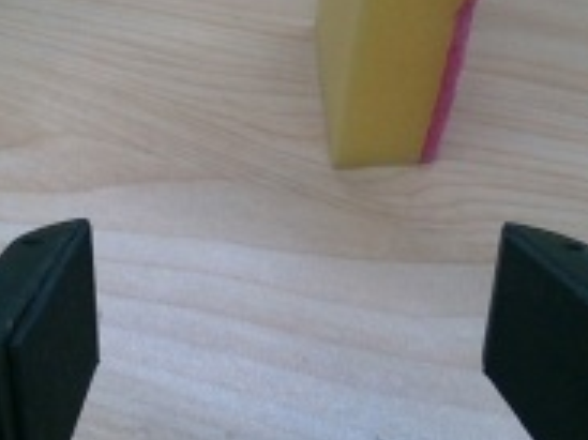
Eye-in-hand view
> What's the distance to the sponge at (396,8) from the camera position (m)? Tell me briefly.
Around 0.165m.
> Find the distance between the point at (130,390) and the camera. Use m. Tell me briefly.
Approximately 0.163m.
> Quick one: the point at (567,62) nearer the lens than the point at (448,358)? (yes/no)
no
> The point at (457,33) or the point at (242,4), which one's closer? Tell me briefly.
The point at (457,33) is nearer the lens.
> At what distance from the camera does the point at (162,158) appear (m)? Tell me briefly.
0.207m.
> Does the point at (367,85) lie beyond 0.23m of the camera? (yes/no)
no
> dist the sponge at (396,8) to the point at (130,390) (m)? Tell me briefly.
I get 0.109m.
